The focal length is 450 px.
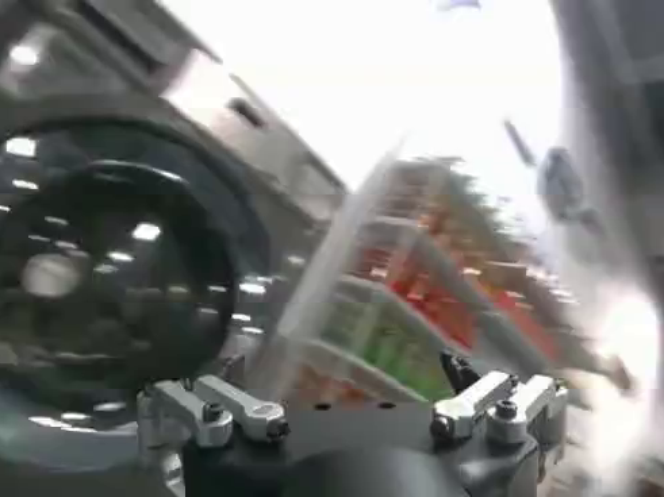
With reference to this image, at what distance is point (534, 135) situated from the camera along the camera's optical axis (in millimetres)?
3311

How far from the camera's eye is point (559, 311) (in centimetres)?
305.1

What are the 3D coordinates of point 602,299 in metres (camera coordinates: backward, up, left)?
(-4.650, -0.528, -2.810)

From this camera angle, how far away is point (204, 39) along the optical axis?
803mm

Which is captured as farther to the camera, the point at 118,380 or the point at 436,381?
the point at 436,381

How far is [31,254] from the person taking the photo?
687 millimetres

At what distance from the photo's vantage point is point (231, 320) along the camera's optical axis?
91.2 cm

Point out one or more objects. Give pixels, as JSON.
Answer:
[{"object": "round machine window", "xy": [62, 284]}]

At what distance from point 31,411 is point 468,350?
85.65 inches

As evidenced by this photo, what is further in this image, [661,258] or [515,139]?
[661,258]

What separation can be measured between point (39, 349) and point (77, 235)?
7.55 inches

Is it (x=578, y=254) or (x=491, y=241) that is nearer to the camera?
(x=491, y=241)

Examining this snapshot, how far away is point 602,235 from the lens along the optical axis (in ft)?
14.54

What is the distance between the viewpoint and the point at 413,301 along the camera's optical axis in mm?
2055

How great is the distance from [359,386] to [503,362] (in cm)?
145.8

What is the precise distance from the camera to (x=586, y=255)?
423.9 centimetres

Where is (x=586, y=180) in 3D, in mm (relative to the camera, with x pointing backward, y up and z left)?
(-4021, 608, -2272)

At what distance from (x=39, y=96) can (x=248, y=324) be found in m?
0.54
